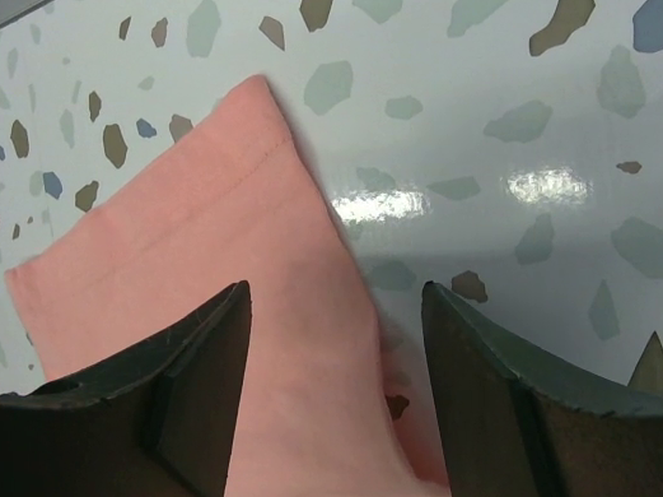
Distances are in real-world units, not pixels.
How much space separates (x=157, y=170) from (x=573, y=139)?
15.1cm

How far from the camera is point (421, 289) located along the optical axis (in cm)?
15.4

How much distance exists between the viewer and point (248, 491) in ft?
0.66

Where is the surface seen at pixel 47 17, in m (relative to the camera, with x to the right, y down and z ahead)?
(-0.128, -0.105, 0.223)

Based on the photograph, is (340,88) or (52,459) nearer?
(52,459)

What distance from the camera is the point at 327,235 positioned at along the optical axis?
0.17 m

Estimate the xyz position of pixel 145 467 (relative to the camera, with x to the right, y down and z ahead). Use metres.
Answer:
(-0.026, 0.031, 0.072)

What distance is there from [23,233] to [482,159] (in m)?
0.23

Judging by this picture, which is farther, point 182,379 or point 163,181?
point 163,181

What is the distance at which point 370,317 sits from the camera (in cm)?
16.3

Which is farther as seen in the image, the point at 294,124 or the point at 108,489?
the point at 294,124

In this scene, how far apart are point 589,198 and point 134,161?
171 mm

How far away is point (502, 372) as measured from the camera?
82mm

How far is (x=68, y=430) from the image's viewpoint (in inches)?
2.03

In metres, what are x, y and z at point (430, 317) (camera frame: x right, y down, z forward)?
(0.027, 0.019, 0.138)

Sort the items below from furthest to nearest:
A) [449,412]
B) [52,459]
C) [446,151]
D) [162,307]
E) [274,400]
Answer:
[162,307]
[274,400]
[446,151]
[449,412]
[52,459]

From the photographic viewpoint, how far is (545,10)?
4.95 inches

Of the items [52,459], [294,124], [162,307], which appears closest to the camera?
[52,459]

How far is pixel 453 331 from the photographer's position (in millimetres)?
111

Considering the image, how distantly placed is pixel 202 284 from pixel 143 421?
0.13 meters

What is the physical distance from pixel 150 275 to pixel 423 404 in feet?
0.40

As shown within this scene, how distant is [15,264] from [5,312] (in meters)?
0.03

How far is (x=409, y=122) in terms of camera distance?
14.8 cm
